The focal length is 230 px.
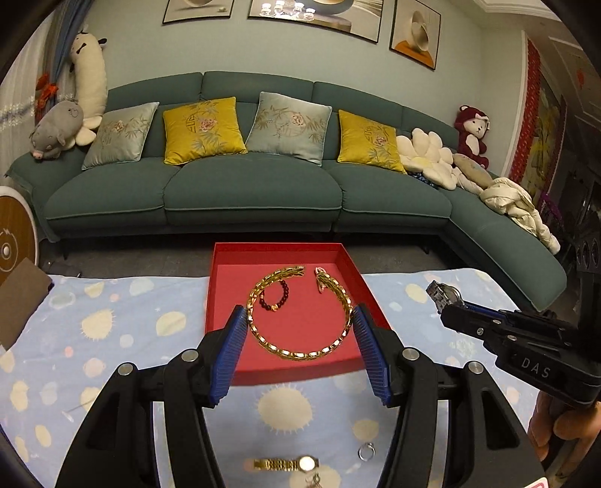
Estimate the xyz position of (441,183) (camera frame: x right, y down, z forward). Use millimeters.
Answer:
(859, -424, 1199)

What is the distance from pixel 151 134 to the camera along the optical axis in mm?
964

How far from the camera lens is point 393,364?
0.07 meters

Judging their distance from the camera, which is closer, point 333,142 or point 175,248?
point 175,248

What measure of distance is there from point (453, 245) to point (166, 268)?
1.45m

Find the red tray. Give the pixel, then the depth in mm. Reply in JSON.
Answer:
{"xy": [278, 248], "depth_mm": 424}

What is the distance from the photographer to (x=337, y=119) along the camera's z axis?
49.16 inches

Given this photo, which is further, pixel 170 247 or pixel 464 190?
pixel 464 190

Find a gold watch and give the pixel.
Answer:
[289, 465]

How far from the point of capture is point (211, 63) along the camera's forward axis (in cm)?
103.7

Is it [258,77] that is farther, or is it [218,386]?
[258,77]

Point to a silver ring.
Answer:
(366, 451)

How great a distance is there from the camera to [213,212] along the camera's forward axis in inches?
31.25

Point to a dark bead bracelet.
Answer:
(276, 298)

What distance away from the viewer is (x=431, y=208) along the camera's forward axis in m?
1.04

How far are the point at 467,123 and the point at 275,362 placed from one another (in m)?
2.32

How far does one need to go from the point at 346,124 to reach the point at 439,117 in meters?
1.09

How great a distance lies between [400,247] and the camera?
4.368 feet

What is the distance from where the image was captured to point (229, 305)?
0.34 m

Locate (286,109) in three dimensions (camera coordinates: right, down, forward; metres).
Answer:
(-0.084, -0.764, 1.072)

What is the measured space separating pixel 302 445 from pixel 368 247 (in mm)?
1166

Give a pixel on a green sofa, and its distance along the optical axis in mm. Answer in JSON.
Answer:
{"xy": [247, 195], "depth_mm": 813}

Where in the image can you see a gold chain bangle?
(296, 355)
